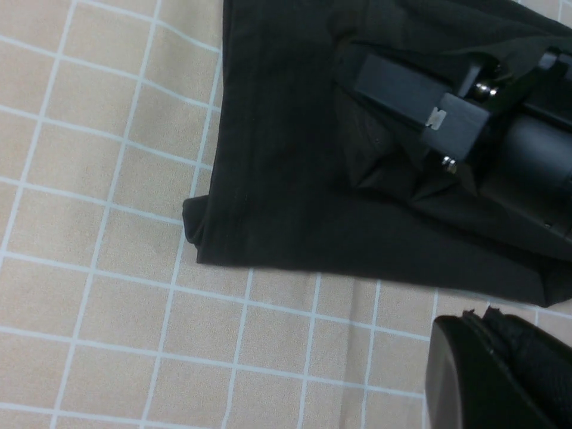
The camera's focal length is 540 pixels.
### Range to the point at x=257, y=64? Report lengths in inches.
14.2

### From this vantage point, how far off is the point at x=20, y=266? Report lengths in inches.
11.6

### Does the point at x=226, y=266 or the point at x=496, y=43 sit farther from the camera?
point at x=496, y=43

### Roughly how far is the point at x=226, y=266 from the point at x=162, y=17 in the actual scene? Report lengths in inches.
6.5

